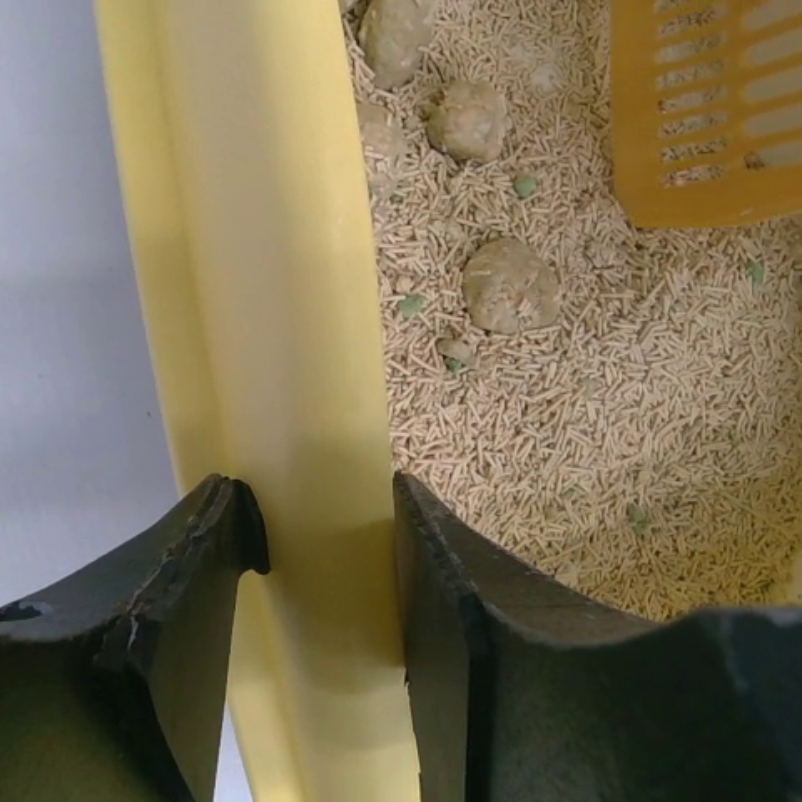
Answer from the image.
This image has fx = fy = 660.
depth of the litter box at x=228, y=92 - 3.9 inches
the litter box L/R of the fingertips - left
